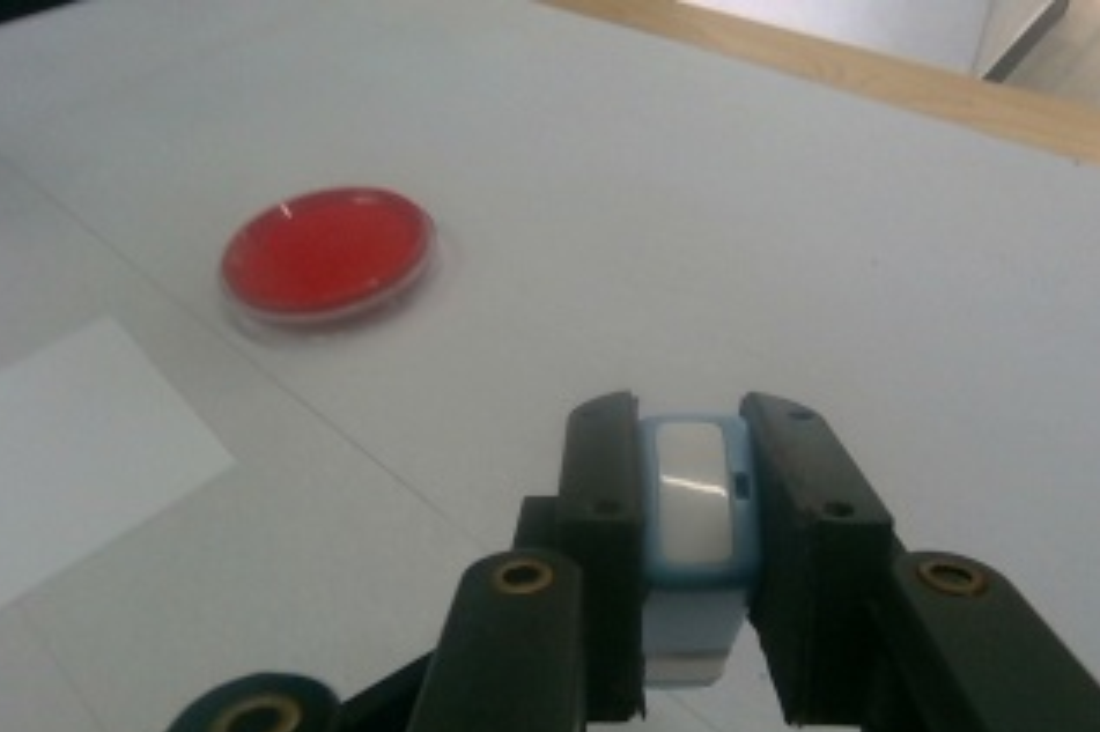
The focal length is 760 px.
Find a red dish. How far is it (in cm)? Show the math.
Position in the image: (324, 254)
Opposite edges: (223, 256), (428, 256)
Apparent size = 428 − 223 = 205 px
Real size ≈ 7.8 cm
Distance = focal length × real size / apparent size = 760 × 7.8 / 205 = 28.9 cm
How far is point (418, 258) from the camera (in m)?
0.273
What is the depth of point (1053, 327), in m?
0.257
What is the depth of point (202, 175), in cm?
34.9
